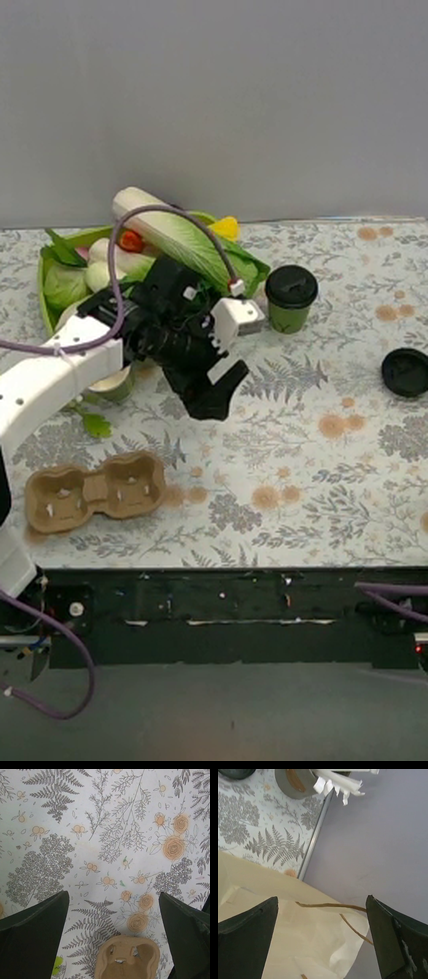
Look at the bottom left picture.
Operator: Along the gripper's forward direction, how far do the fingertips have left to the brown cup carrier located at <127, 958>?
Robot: 0.005m
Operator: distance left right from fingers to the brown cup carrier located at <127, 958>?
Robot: 0.025m right
